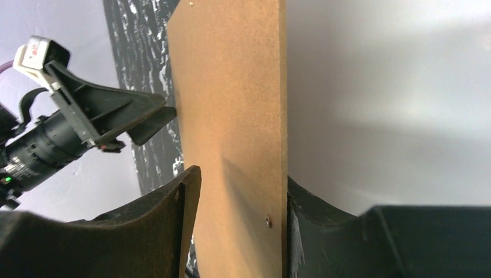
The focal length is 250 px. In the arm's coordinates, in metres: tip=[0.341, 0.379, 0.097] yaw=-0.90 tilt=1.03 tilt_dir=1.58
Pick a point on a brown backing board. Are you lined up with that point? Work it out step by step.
Brown backing board: pixel (227, 34)
Going straight down, the gripper lands at: (232, 171)
Gap right in the image ≈ 0.002 m
Gap up in the image ≈ 0.075 m
Image right, in the arm's axes = (cos(yaw), sin(yaw)) = (cos(-0.90), sin(-0.90)) = (0.622, -0.783)
Image up, in the arm's axes = (-sin(yaw), cos(yaw)) = (0.783, 0.622)
Move = gap right · image right + gap up · image up = 0.002 · (0.622, -0.783) + 0.075 · (0.783, 0.622) = (0.060, 0.045) m
Goal = tip + move = (0.341, 0.379) + (0.060, 0.045) = (0.401, 0.424) m
Distance to move = √(0.060² + 0.045²) = 0.075 m
Lined up (within 0.02 m)? 0.075 ≥ 0.02, so no
